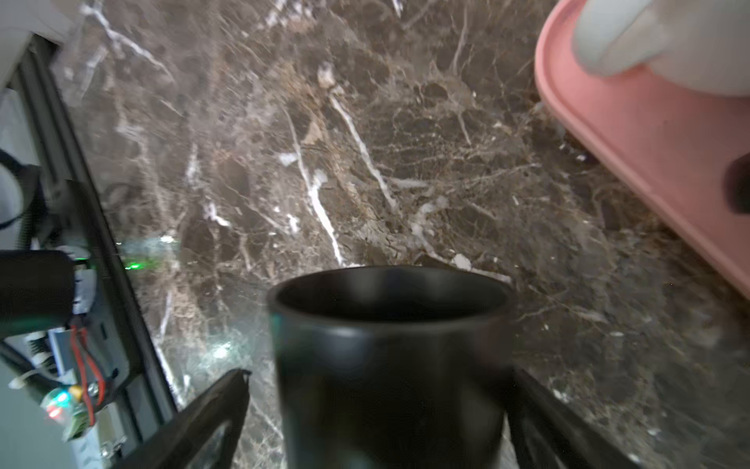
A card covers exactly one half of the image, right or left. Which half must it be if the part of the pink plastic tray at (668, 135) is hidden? right
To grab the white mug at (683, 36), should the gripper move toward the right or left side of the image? right
